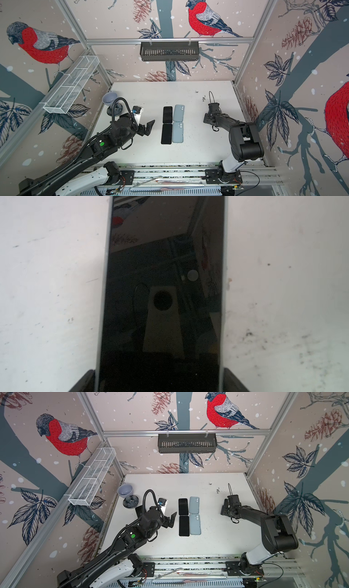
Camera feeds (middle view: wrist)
Determine the vertical component, in the gripper camera image, of the black-screened phone at column 165, row 273's offset from the gripper's pointing line. [millimetres] Don't use digits.
=> fifty-one millimetres up
Determine the vertical component, in the gripper camera image, of the light blue phone case at column 106, row 249's offset from the gripper's pointing line. [millimetres] Don't use digits.
=> sixty-three millimetres up
What's the distance from my viewpoint to the light blue phone case at column 106, row 249, in millimetres? Don't use digits.
=> one hundred two millimetres
